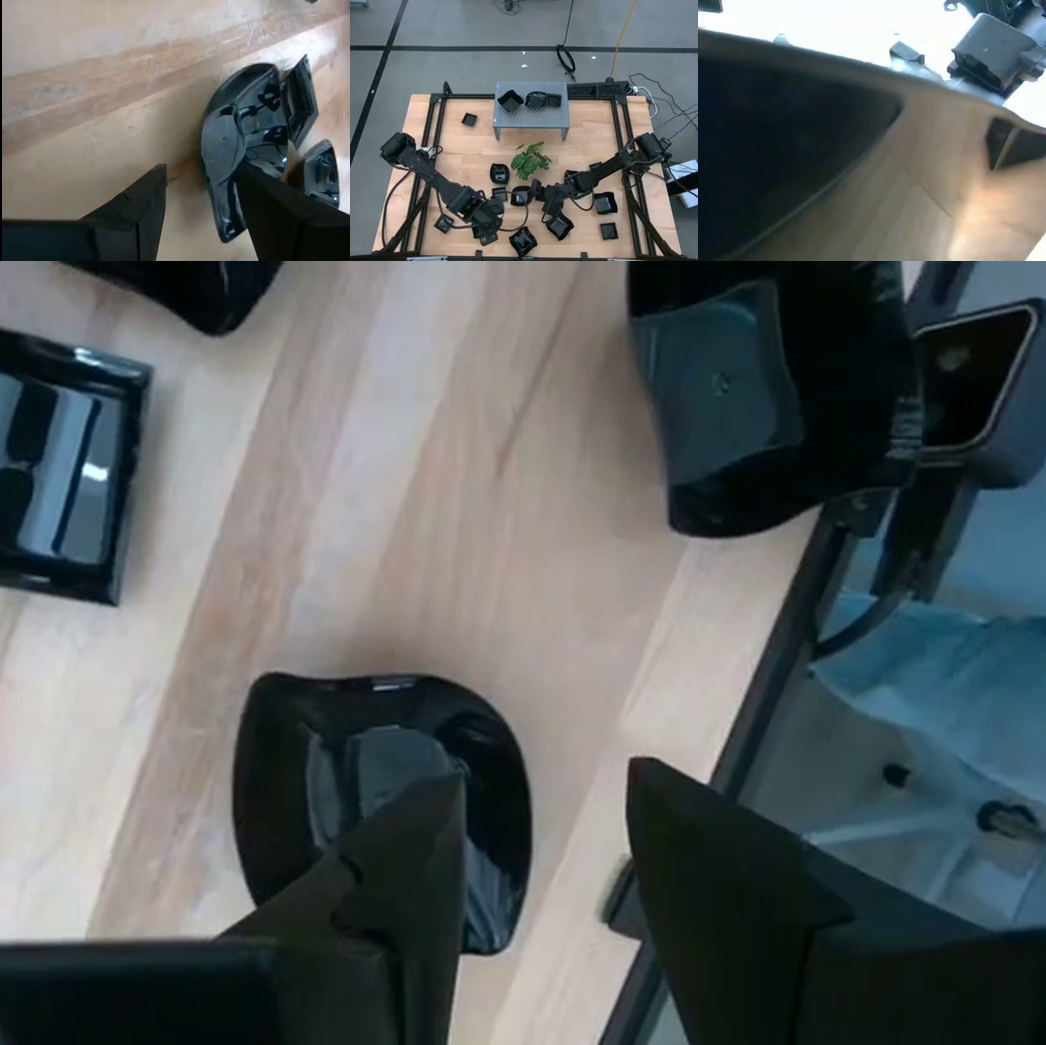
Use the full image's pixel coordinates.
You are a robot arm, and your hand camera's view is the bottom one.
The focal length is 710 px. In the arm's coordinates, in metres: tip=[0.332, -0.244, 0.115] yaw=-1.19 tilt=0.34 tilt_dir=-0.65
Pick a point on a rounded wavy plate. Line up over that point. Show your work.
Rounded wavy plate: pixel (343, 785)
Where the gripper would land: (406, 666)
Error right in the image ≈ -0.020 m
Error up in the image ≈ -0.030 m
Image right, in the arm's axes = (cos(yaw), sin(yaw)) = (cos(-1.19), sin(-1.19)) = (0.372, -0.928)
Image up, in the arm's axes = (-sin(yaw), cos(yaw)) = (0.928, 0.372)
Move = error right · image right + error up · image up = -0.020 · (0.372, -0.928) + (-0.030) · (0.928, 0.372) = (-0.035, 0.007) m
New position = tip + move = (0.332, -0.244) + (-0.035, 0.007) = (0.297, -0.237) m
Length of the move = √((-0.035)² + 0.007²) = 0.036 m
Lined up already (within 0.02 m)? 0.036 ≥ 0.02, so no
